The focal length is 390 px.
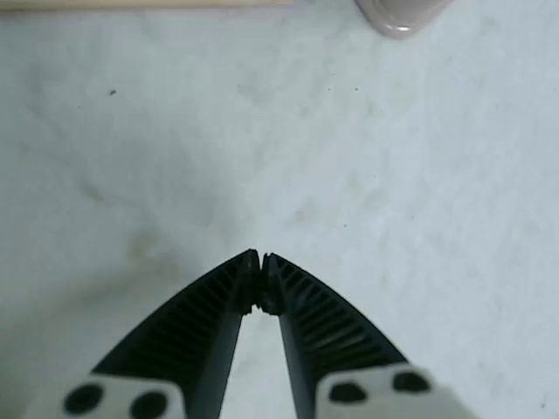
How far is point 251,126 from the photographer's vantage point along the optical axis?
175 millimetres

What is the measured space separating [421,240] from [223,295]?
0.129 meters

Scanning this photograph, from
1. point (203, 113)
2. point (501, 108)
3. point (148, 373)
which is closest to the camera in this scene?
point (148, 373)

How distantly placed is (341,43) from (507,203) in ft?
0.441

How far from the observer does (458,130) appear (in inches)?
8.55

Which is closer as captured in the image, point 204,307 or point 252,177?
point 204,307

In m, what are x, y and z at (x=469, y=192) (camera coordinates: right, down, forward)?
(0.101, -0.010, 0.220)

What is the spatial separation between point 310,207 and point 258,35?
0.264 ft

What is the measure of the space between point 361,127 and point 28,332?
0.163 meters

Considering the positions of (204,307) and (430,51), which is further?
(430,51)

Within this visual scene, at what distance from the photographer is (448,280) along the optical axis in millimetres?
213

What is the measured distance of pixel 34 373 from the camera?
0.138 metres

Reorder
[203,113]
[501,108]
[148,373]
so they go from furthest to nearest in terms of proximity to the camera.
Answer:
[501,108], [203,113], [148,373]

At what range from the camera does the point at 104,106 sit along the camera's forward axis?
15.1 centimetres

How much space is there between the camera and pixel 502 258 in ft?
0.753

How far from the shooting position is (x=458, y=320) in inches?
8.51

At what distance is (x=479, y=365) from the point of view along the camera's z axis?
223 mm

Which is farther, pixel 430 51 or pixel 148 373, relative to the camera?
pixel 430 51

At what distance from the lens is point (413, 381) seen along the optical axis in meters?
0.081

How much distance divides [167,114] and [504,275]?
0.204 metres

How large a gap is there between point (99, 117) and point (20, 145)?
2.8cm

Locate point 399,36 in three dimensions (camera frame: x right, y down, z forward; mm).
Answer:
(57, -88, 201)

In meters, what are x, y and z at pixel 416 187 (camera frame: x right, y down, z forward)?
(0.067, -0.012, 0.206)
